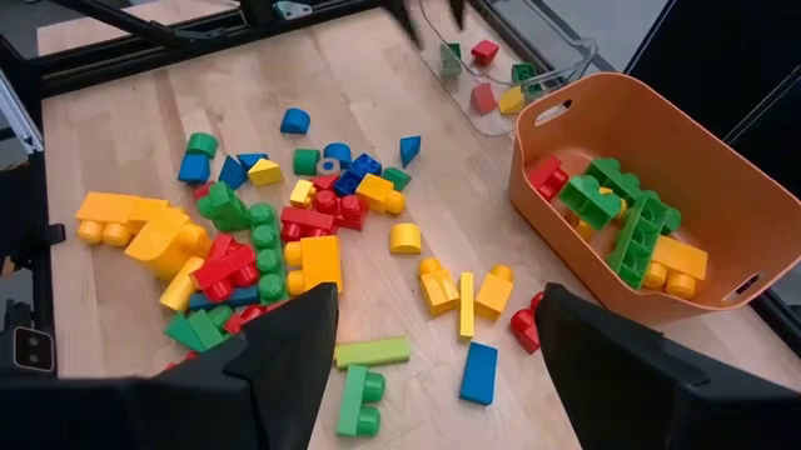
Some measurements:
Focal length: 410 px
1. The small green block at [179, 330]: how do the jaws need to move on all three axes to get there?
Left: 23.8 centimeters; down: 18.6 centimeters; forward: 24.9 centimeters
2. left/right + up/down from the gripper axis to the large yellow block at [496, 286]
Right: 9.1 centimeters; down: 15.9 centimeters
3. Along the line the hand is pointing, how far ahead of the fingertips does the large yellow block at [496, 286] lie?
29.3 centimeters
